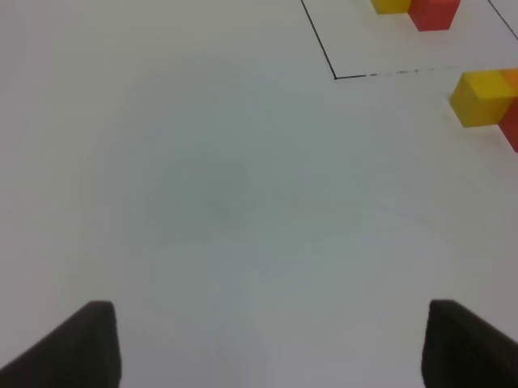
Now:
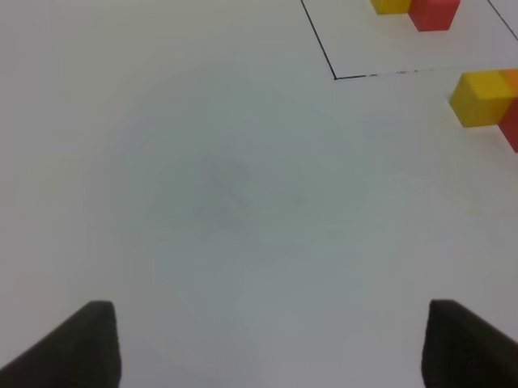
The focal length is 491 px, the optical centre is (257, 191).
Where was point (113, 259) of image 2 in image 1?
[112, 259]
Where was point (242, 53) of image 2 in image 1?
[242, 53]
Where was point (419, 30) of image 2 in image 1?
[419, 29]
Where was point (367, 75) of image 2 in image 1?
[367, 75]
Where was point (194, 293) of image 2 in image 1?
[193, 293]
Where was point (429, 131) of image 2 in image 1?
[429, 131]
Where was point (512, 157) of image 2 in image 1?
[512, 157]
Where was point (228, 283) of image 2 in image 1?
[227, 283]
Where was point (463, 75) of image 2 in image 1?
[463, 75]
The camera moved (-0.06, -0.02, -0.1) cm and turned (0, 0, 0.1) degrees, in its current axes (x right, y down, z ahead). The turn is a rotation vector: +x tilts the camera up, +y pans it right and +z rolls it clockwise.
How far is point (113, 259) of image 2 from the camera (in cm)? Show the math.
Same point in image 1: (112, 259)
Lens distortion: small
With the camera's turn undone = (112, 259) rotated by (0, 0, -0.1) degrees = (112, 259)
Parallax in x = 112 − 113 = -1 px, too small to triangulate
Depth by eye ≈ 39.9 cm
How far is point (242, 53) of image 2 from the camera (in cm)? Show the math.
Same point in image 1: (242, 53)
Lens distortion: small
With the camera's turn undone = (242, 53) rotated by (0, 0, -0.1) degrees = (242, 53)
Parallax in x = 242 − 242 = 0 px, too small to triangulate
Depth by eye ≈ 56.6 cm
